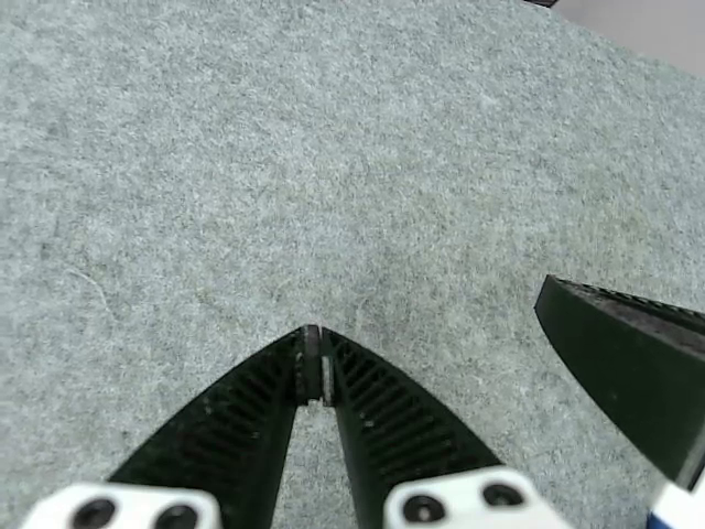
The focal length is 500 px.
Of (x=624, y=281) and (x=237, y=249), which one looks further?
(x=624, y=281)

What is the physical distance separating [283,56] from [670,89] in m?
0.340

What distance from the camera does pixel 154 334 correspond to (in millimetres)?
231

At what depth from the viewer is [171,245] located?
0.246m

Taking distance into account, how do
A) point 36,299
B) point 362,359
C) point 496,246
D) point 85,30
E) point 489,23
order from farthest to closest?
point 489,23 → point 496,246 → point 85,30 → point 36,299 → point 362,359

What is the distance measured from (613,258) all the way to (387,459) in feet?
1.038

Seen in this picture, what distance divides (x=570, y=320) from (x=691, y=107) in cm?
41.0

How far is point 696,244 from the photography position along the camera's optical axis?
382 millimetres

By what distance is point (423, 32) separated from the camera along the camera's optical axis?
1.148ft

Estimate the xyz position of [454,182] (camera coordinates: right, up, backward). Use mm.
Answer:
(73, 48, -319)

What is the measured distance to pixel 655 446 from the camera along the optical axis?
0.342 ft

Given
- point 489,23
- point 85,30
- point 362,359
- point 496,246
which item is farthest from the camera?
point 489,23

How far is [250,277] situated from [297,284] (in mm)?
25

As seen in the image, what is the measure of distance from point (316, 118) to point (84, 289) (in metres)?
0.156

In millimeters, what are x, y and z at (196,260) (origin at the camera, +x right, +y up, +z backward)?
(-71, -1, -248)

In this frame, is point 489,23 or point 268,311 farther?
point 489,23

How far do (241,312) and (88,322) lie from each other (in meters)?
0.068

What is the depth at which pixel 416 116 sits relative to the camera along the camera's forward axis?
324 mm

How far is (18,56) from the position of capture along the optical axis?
0.819ft

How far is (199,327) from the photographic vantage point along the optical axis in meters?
0.239

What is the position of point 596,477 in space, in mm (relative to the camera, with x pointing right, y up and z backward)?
(150, -128, -294)

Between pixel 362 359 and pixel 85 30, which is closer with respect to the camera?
pixel 362 359

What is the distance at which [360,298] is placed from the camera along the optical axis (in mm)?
273
